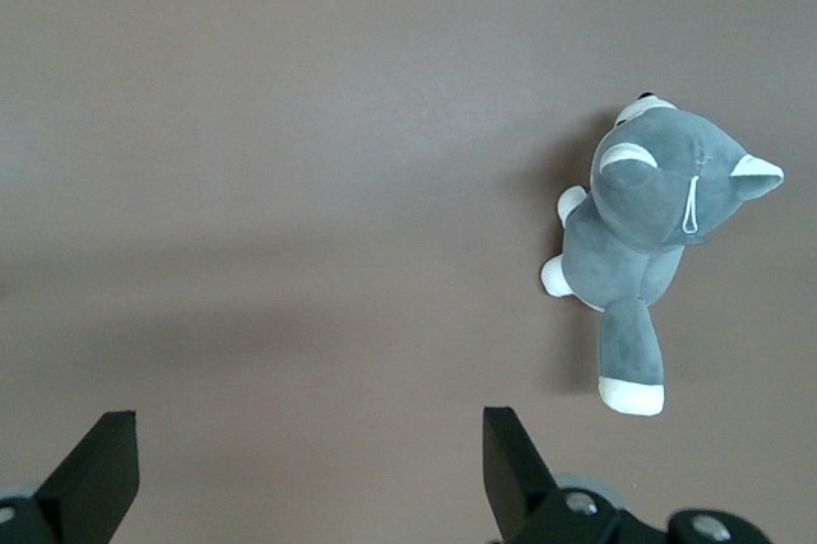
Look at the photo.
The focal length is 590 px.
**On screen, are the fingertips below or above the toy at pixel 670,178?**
Below

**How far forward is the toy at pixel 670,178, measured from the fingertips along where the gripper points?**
28.8 cm

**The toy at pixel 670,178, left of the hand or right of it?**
Right

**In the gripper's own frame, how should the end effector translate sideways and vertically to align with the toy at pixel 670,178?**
26.0 cm right / 4.6 cm up

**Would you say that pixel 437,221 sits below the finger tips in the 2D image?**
No

